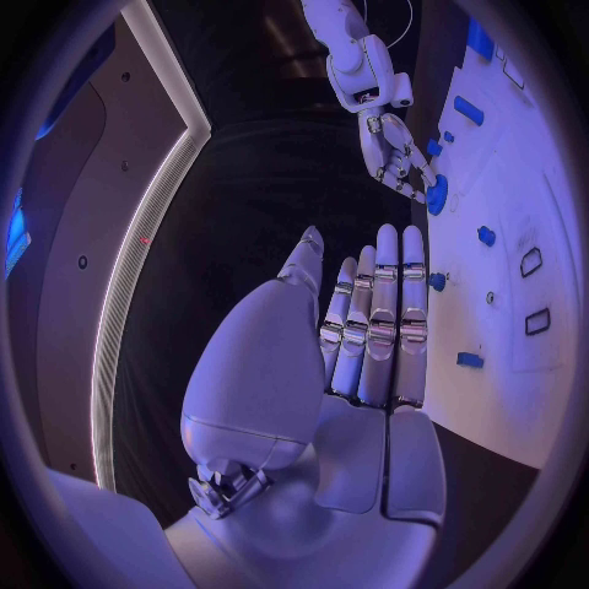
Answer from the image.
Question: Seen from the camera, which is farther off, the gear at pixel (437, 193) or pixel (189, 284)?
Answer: pixel (189, 284)

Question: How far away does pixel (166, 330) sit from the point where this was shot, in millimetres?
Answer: 685 millimetres

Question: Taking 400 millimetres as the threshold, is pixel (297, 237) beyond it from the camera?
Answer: yes

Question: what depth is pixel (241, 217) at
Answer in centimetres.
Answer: 72.2 centimetres

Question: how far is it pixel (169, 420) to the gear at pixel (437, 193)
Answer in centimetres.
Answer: 114.0 centimetres

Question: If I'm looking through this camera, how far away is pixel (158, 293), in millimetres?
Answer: 747 millimetres

